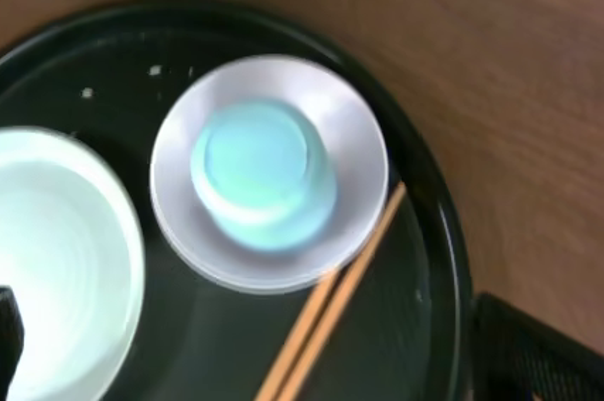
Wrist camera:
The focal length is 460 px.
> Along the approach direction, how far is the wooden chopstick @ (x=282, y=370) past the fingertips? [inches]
4.0in from the fingertips.
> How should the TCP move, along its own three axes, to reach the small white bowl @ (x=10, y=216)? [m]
Move the gripper 0.147m to the left, 0.094m down and 0.178m forward.
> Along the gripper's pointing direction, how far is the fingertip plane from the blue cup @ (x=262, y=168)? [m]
Roughly 0.098m.
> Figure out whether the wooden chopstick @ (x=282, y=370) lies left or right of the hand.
That's right.
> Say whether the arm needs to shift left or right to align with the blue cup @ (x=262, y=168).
I'd say right.
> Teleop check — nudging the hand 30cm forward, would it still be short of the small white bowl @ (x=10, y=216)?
no
